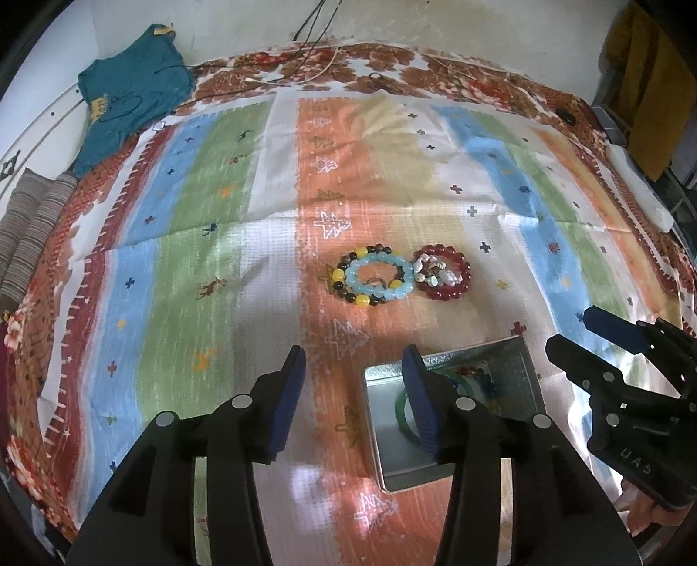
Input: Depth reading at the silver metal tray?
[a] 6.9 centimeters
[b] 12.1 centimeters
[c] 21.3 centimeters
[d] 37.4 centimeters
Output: [c]
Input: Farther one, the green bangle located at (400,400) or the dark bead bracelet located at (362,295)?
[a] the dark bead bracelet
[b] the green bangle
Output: [a]
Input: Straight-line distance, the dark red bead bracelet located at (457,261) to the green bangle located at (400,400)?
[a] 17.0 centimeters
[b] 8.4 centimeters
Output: [a]
